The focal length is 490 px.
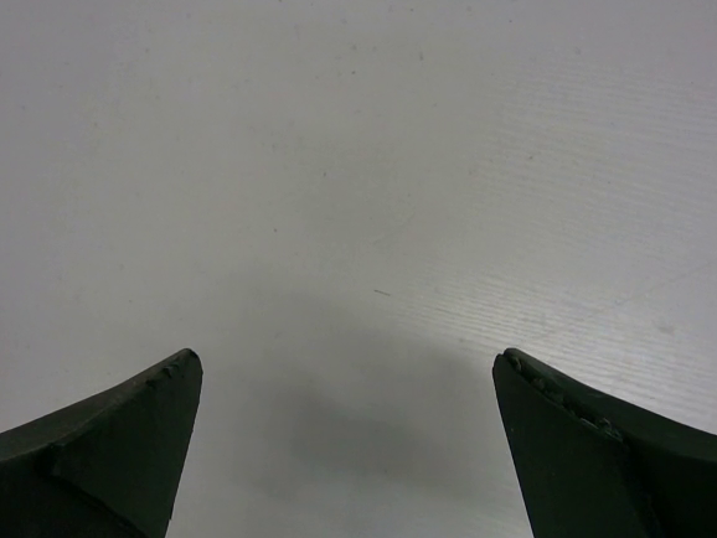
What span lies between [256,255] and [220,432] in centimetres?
10.7

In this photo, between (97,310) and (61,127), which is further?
(61,127)

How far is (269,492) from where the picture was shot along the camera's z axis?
273 millimetres

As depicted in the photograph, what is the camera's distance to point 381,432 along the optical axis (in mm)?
267

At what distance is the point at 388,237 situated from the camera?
285 millimetres

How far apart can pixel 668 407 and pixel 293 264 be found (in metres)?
0.214

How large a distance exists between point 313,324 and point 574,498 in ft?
0.663

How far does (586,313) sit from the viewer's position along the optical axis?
258 millimetres

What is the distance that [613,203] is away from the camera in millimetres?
265

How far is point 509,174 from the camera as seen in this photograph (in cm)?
27.8

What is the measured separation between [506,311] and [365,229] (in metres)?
0.092

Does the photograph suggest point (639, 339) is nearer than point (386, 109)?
Yes

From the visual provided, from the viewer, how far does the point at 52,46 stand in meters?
0.358

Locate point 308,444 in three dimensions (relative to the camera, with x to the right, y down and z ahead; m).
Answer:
(-0.029, 0.100, 0.273)

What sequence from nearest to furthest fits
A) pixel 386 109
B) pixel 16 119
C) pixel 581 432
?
pixel 581 432, pixel 386 109, pixel 16 119

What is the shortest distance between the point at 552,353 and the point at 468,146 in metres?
0.125

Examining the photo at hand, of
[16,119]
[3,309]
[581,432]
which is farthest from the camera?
[16,119]

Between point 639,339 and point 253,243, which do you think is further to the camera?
point 253,243

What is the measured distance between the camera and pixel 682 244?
25.4cm

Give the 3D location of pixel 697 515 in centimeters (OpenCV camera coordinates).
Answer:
(4.4, 3.2, 6.2)

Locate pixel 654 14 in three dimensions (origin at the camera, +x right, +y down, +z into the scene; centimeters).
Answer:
(16.7, -14.4, 27.8)

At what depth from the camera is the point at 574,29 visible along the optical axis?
285 mm

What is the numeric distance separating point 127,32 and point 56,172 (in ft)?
0.366
